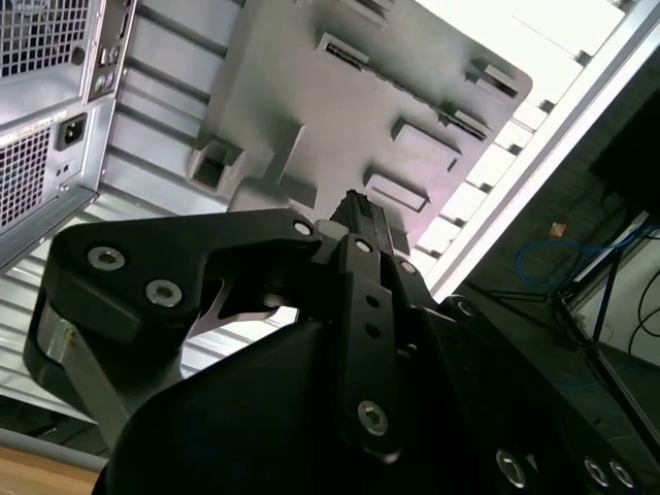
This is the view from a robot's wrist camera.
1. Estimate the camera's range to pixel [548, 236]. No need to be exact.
Around 128 cm.
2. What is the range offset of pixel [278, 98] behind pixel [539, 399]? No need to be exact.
Roughly 23 cm.
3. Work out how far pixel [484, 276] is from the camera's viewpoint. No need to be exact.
Depth: 137 cm.
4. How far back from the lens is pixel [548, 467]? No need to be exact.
Its depth is about 8 cm.
